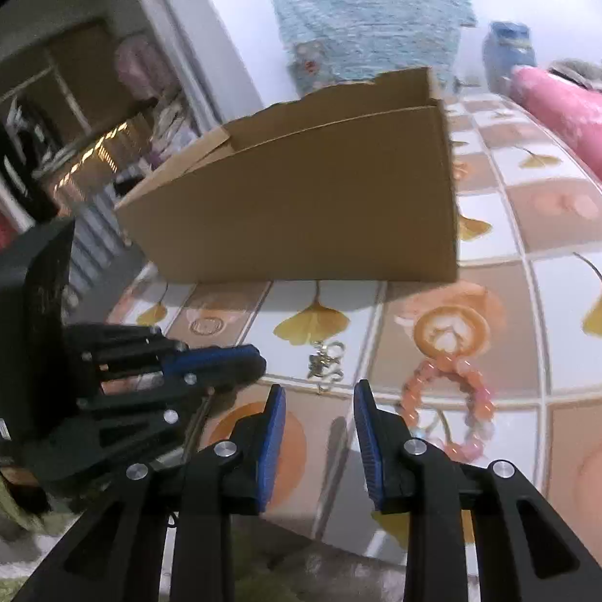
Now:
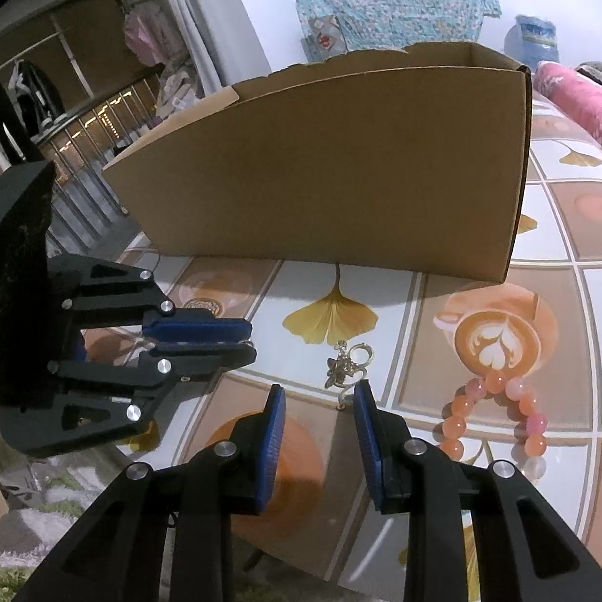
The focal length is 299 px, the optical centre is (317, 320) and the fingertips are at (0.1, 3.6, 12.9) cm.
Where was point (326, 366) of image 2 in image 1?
[308, 361]
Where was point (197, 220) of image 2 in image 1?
[197, 251]
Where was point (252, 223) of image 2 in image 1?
[243, 250]
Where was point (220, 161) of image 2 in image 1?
[212, 200]
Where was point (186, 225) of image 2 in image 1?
[190, 256]
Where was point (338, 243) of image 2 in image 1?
[317, 262]
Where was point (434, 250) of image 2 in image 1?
[394, 261]
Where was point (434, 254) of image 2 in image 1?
[394, 265]
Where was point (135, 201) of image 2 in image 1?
[144, 238]
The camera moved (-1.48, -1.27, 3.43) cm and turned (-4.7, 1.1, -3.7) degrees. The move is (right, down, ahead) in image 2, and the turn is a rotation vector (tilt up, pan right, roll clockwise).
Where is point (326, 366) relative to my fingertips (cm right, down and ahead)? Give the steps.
Match in image 1: (308, 361)
Lens distortion: small
With the camera's turn undone = (308, 361) rotated by (4.7, -1.1, 3.7) degrees = (301, 335)
Shift in y = 335 - 366 = -31 px
Pixels from centre = 335 - 320 = 15 px
Depth = (focal length * move down - pixels from centre * move ahead) / shift = (299 * (-1.27) - 15 * 3.43) / (-31) = (-379.73 - 51.45) / (-31) = -431.18 / (-31) = 13.9 cm
Right of the camera = (x - centre x) * depth / focal length = (326 - 317) * 13.9 / 299 = 0.4 cm
Down from the camera = (y - centre y) * depth / focal length = (366 - 320) * 13.9 / 299 = 2.1 cm
From the fingertips = (right, down, depth) - fingertips = (0.4, 2.1, 13.9) - (0.1, 3.6, 12.9) = (0.3, -1.5, 1.0) cm
Between the fingers? maybe
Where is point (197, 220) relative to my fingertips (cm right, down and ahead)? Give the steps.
Match in image 1: (197, 251)
Lens distortion: too large to triangulate
Estimated depth: about 19.8 cm
Right of the camera: about -8.8 cm
Down from the camera: about -7.3 cm
From the fingertips = (right, down, depth) - fingertips = (-8.8, -7.3, 19.8) - (0.1, 3.6, 12.9) = (-8.9, -10.9, 6.9) cm
Between the fingers? no
